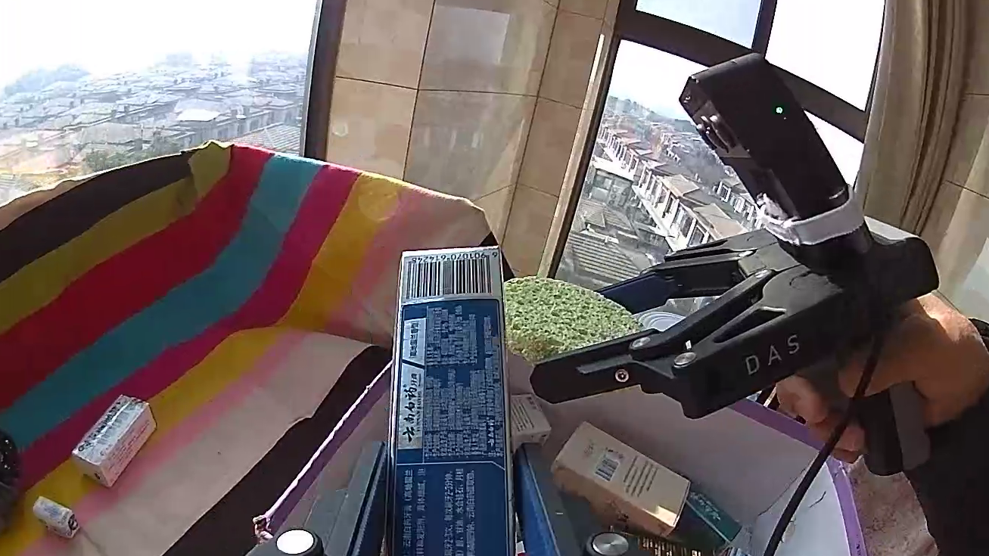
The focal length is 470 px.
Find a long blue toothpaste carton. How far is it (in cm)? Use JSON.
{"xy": [450, 478], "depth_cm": 10.4}
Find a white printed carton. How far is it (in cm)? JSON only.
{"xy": [115, 440], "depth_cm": 25.9}
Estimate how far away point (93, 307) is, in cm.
34.4
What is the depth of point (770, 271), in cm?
15.2
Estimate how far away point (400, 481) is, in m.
0.104
